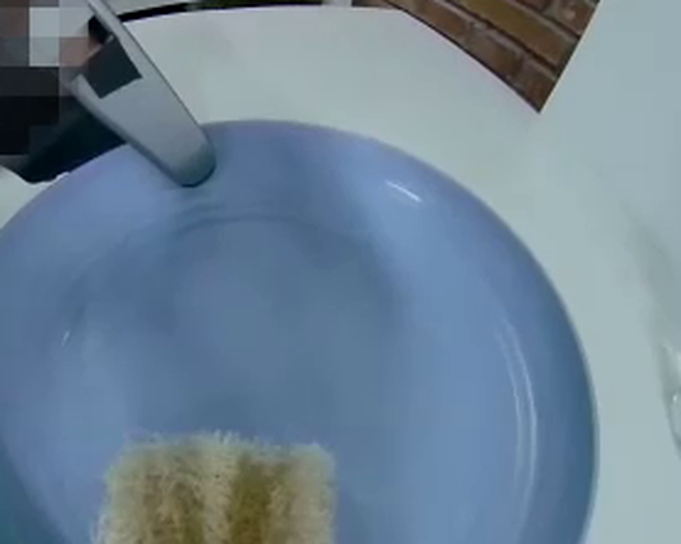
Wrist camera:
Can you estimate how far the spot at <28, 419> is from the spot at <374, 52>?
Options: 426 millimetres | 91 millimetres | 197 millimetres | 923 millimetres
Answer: 426 millimetres
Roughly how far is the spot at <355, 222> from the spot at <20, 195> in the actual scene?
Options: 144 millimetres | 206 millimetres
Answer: 206 millimetres
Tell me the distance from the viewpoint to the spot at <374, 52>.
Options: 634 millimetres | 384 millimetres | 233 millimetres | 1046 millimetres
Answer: 384 millimetres
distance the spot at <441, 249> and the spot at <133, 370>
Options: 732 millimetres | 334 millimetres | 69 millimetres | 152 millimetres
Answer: 152 millimetres
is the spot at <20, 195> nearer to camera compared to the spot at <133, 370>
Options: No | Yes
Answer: No
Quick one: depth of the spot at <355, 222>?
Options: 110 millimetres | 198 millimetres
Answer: 198 millimetres
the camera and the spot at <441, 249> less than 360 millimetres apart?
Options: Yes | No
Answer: Yes
